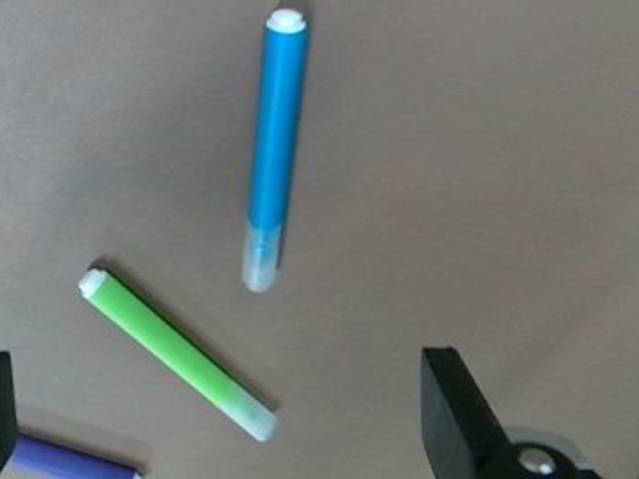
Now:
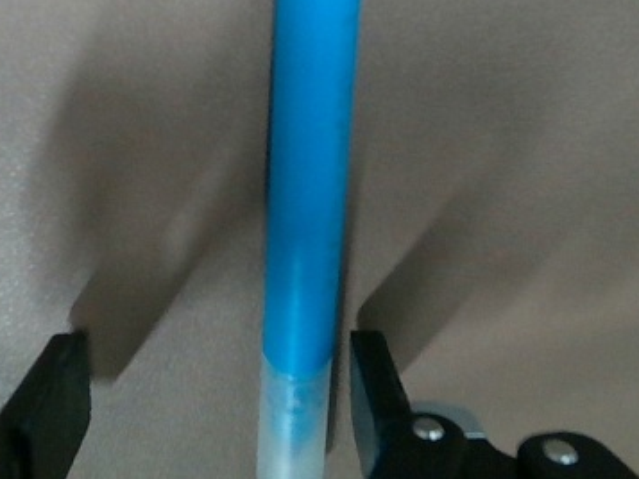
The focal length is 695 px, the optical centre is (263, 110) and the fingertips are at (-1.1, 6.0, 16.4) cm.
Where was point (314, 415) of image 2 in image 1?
[271, 247]
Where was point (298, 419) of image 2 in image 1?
[263, 249]
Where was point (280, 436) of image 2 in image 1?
[254, 258]
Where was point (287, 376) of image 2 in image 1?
[259, 229]
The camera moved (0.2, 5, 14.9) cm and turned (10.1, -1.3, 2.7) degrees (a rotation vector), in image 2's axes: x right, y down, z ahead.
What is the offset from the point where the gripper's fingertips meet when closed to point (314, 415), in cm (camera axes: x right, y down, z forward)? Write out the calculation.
In image 1: (271, 247)
Lens distortion: small, but the shift is too small to rely on once the turn is undone
Depth ≈ 15.2 cm
Right of the camera = (x − centre x) × depth / focal length = (314 − 263) × 15.2 / 695 = 1.1 cm
Down from the camera = (y − centre y) × depth / focal length = (415 − 110) × 15.2 / 695 = 6.7 cm
From the fingertips = (right, down, depth) − fingertips = (1.1, 6.7, 15.2) − (-1.1, 6.0, 16.4) = (2.2, 0.7, -1.2) cm
Between the fingers? maybe
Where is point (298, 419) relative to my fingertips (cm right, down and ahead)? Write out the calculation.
In image 1: (263, 249)
Lens distortion: small
Without the rotation = (263, 249) rotated by (-10.1, 1.3, -2.7) degrees = (289, 382)
Disparity in y = 382 − 419 = -37 px
Pixels from centre = 382 − 110 = 272 px
Depth = (focal length × move down − pixels from centre × move ahead) / disparity = (695 × 5 − 272 × 14.9) / (-37) = (3475 − 4052.8) / (-37) = -577.8 / (-37) = 15.6 cm
Right of the camera = (x − centre x) × depth / focal length = (298 − 263) × 15.6 / 695 = 0.8 cm
Down from the camera = (y − centre y) × depth / focal length = (419 − 110) × 15.6 / 695 = 6.9 cm
From the fingertips = (right, down, depth) − fingertips = (0.8, 6.9, 15.6) − (-1.1, 6.0, 16.4) = (1.9, 0.9, -0.8) cm
Between the fingers? yes
